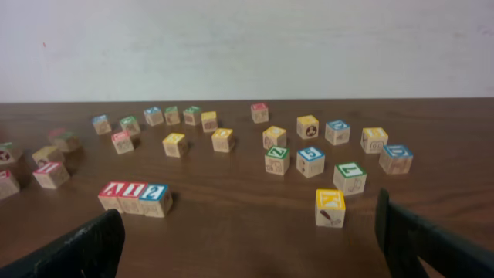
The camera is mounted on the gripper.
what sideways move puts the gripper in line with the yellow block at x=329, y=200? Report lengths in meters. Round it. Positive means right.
0.10
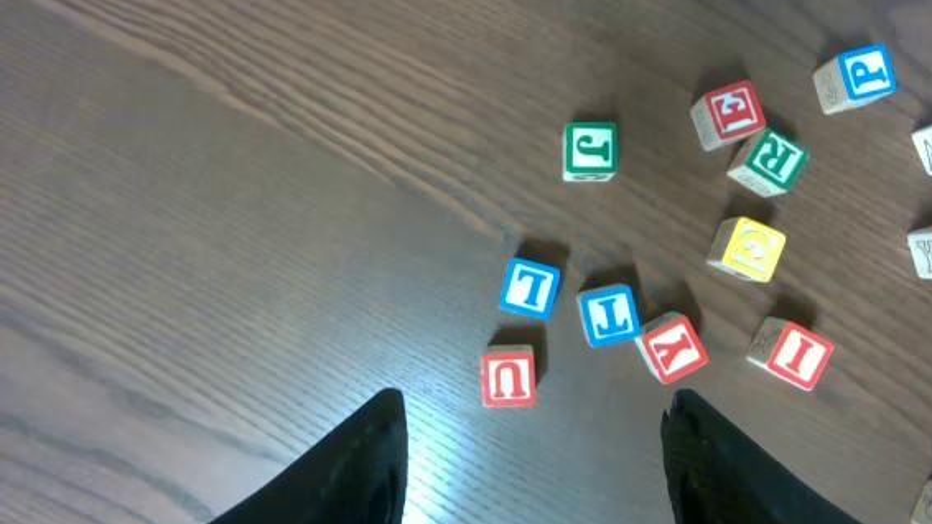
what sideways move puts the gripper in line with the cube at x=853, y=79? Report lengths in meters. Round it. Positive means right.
0.19
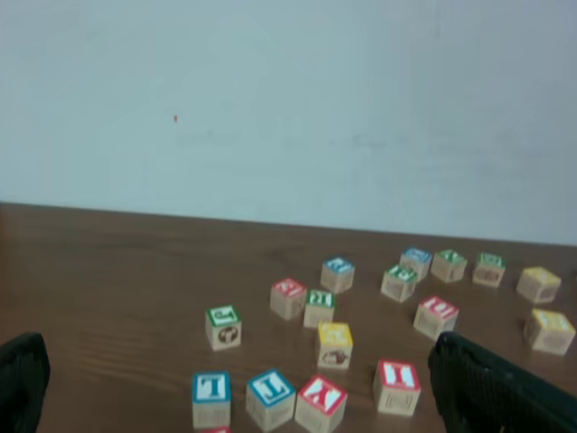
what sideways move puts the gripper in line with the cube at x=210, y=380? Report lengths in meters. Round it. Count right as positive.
-0.02
